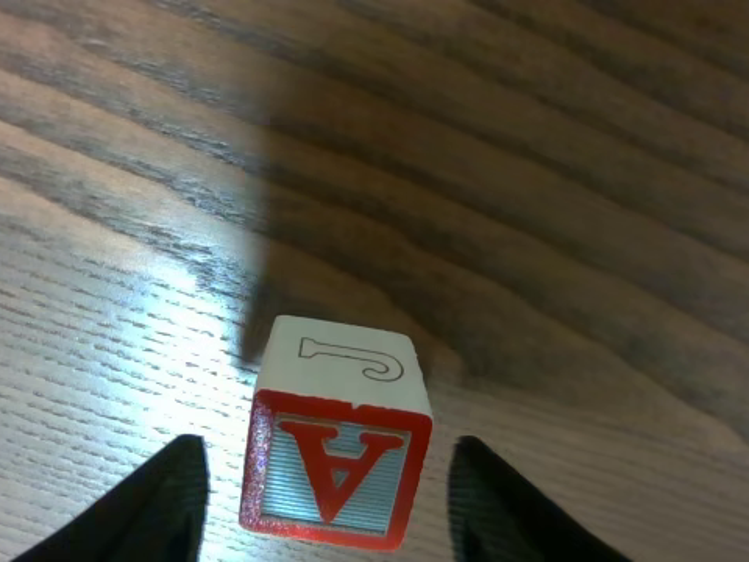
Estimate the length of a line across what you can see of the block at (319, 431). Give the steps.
True size ~ 2.9 cm
Edge pixels: (251, 421), (427, 448)
Apparent size = sqrt((427 - 251)**2 + (448 - 421)**2) = 178 px
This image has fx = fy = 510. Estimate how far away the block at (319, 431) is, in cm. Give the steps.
Depth = focal length * true size / apparent size = 510 * 2.9 / 178 = 8.3 cm
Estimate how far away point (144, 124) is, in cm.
9.7
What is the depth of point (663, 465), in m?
0.118
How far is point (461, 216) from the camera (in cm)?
10.1
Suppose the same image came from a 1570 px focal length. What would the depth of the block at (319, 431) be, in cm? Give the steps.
Depth = focal length * true size / apparent size = 1570 * 2.9 / 178 = 25.6 cm
